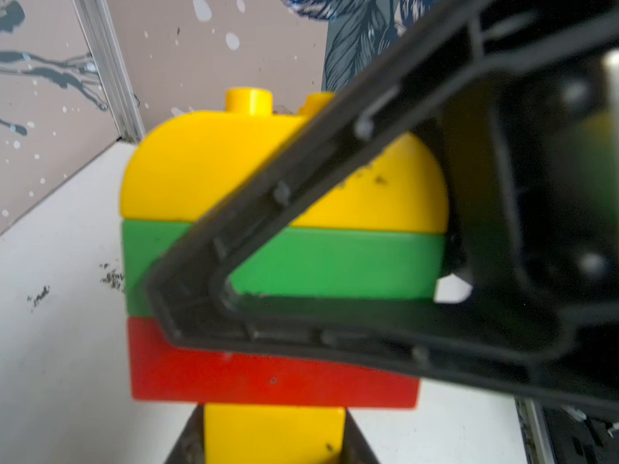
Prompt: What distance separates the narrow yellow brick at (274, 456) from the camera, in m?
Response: The camera is 0.072 m from the narrow yellow brick at (274, 456).

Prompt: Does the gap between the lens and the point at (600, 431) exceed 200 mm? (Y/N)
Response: Y

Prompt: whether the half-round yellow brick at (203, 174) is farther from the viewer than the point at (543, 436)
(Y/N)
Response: N

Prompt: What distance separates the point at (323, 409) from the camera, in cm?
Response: Looks like 7.2 cm.

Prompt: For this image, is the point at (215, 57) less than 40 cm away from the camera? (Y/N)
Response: N

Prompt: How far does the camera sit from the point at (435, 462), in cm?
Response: Its depth is about 29.9 cm.

